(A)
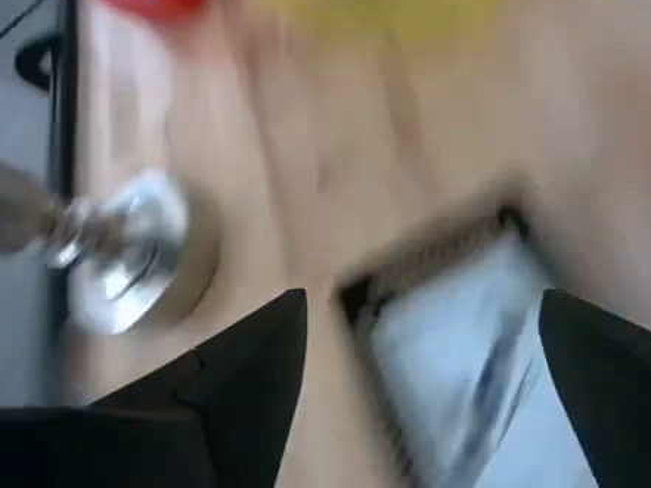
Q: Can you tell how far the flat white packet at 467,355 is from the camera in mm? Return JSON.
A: {"result_mm": 225}
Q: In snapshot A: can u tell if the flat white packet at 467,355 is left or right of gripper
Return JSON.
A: {"result": "right"}
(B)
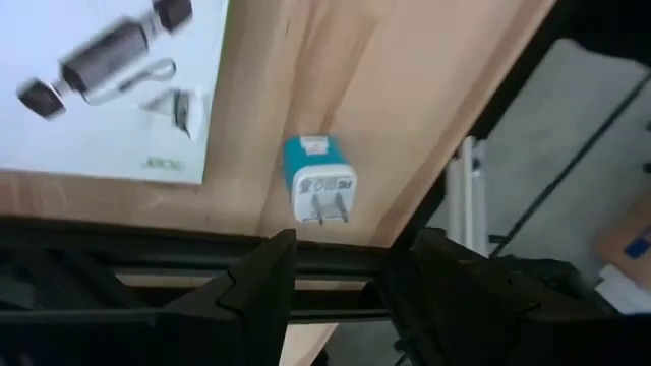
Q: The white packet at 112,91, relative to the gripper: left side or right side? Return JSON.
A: {"result": "left"}
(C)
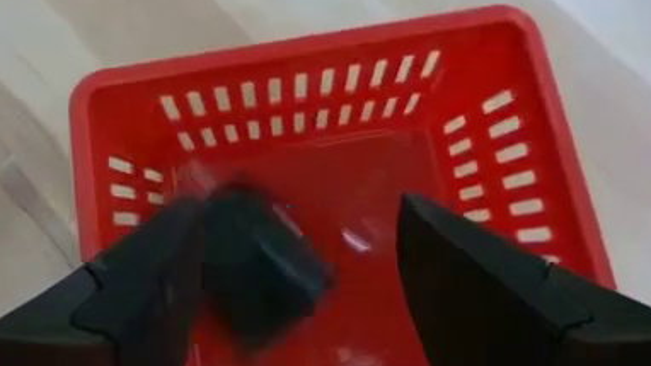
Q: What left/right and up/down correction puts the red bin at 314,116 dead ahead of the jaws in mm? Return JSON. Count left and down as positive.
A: {"left_mm": -6, "down_mm": -2}
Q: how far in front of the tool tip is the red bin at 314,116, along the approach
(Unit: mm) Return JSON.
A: {"result_mm": 60}
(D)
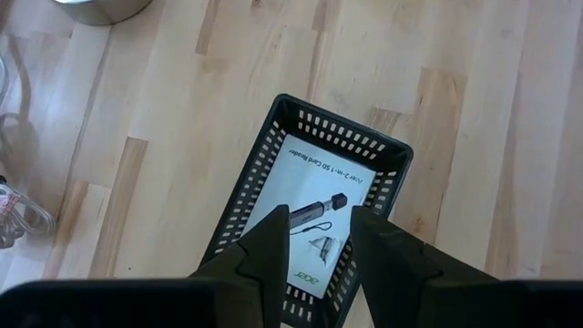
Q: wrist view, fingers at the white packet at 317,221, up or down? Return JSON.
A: {"result": "down"}
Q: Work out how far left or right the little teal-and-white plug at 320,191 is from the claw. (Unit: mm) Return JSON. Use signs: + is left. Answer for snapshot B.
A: {"left_mm": 14}
